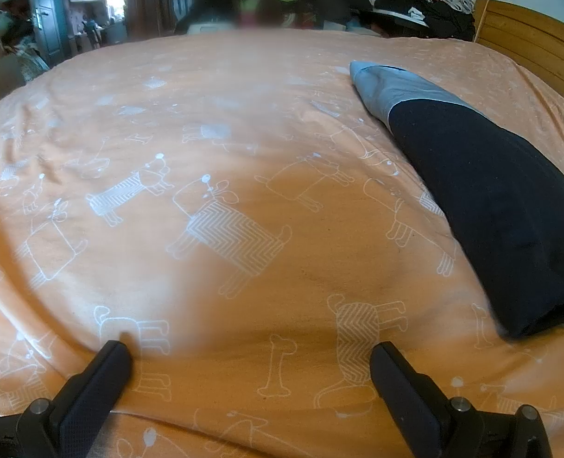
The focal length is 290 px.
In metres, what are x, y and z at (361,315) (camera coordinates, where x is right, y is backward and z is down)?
(0.032, -0.108, 0.034)

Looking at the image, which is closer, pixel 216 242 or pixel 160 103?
pixel 216 242

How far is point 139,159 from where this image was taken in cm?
17.4

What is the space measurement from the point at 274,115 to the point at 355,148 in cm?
7.9

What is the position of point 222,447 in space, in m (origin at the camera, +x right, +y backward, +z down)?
(-0.017, -0.068, 0.068)

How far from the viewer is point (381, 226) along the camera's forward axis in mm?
142

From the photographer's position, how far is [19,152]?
0.639ft

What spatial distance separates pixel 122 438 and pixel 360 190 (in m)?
0.165

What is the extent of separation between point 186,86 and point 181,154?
7.46 inches

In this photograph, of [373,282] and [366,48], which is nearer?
[373,282]

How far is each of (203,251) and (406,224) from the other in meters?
0.106

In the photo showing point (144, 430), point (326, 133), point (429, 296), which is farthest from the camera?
point (326, 133)

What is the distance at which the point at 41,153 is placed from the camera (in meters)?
0.189

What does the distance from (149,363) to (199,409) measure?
0.086ft

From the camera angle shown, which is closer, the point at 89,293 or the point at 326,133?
the point at 89,293

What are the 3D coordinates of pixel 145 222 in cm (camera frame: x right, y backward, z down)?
(-6.8, -13.2, -0.5)

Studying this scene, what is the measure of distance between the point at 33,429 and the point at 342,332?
4.30 inches

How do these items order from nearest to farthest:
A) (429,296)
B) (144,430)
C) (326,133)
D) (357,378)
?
(144,430) < (357,378) < (429,296) < (326,133)

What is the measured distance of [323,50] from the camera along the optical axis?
57.4 cm

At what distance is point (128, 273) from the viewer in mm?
111

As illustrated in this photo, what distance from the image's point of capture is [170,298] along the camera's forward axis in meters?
0.105

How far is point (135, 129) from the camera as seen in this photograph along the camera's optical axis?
21.1cm

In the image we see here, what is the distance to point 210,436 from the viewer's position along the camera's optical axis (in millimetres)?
70
